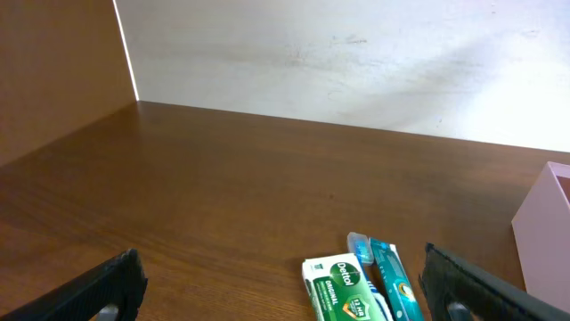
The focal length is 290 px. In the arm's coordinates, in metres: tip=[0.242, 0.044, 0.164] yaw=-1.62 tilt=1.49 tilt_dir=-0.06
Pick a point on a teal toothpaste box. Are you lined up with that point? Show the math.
Teal toothpaste box: at (404, 306)
Spot straight below the gripper: below the image
Error right in the image: about 0.107 m
Error up in the image: about 0.083 m
Image right, in the arm's axes = (cos(yaw), sin(yaw)) = (cos(-1.62), sin(-1.62)) = (-0.049, -0.999)
Image up, in the arm's axes = (-sin(yaw), cos(yaw)) = (0.999, -0.049)
Move = error right * image right + error up * image up = 0.107 * (-0.049, -0.999) + 0.083 * (0.999, -0.049) = (0.078, -0.111) m
New position = tip + move = (0.242, 0.044) + (0.078, -0.111) = (0.320, -0.067) m
Distance to move = sqrt(0.078^2 + (-0.111)^2) = 0.136 m
Lined up (within 0.02 m)? 0.136 >= 0.02, so no
